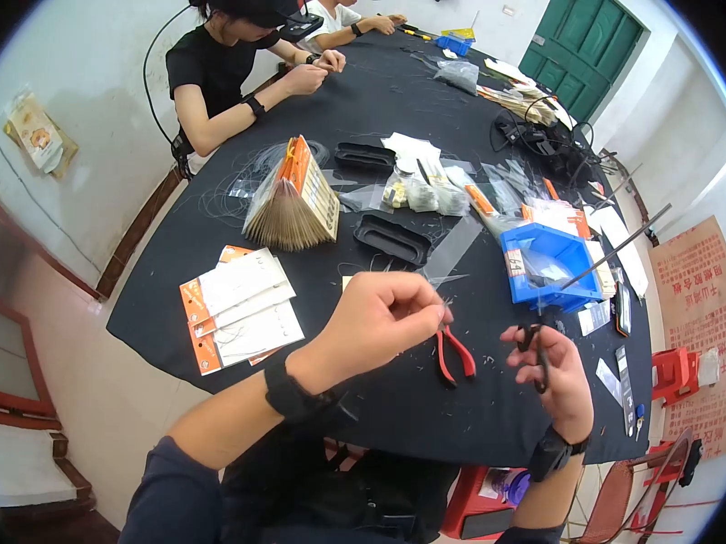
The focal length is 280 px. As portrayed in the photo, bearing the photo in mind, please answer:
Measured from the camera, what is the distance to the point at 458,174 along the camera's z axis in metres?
0.510

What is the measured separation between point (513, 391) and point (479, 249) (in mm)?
236

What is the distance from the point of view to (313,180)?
331 millimetres

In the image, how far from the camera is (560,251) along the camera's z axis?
0.430 metres

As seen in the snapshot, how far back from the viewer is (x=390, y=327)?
209 millimetres

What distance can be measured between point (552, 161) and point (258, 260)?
0.750m

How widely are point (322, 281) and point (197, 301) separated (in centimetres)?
17.0

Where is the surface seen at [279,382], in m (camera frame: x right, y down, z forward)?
(-0.071, 0.093, 0.217)

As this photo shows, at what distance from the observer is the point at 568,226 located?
0.506 metres

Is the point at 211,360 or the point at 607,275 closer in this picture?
the point at 211,360

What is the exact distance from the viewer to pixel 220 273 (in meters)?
0.342

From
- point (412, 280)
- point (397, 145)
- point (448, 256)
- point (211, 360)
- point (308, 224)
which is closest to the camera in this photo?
point (412, 280)

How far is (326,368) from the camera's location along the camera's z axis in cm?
21.5

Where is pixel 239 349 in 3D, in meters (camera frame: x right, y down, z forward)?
(-0.149, 0.092, 0.304)

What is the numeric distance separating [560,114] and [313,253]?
1.276 metres

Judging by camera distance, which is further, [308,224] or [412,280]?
[308,224]

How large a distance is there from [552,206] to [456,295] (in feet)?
1.291

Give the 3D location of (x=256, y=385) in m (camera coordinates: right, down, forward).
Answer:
(-0.109, 0.116, 0.255)

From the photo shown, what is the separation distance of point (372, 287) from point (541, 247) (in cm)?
39.4

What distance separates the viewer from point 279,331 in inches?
12.95

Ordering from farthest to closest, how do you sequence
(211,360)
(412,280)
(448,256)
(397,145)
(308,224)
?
(397,145), (448,256), (308,224), (211,360), (412,280)

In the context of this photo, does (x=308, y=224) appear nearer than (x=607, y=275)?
Yes

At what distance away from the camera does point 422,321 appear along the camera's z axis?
0.207 metres
